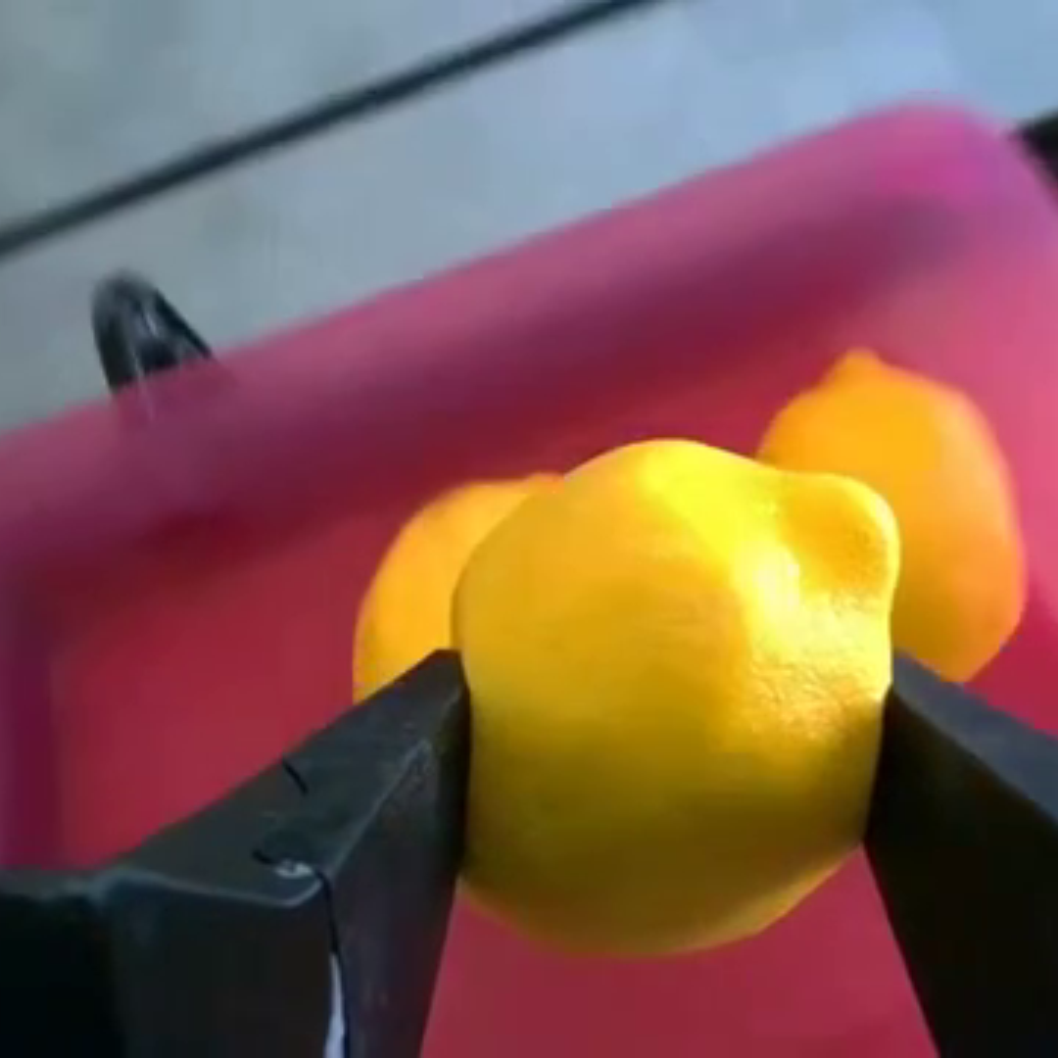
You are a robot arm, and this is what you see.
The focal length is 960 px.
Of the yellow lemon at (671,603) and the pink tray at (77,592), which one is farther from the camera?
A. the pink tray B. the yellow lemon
A.
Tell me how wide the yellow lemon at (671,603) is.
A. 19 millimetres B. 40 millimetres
B.
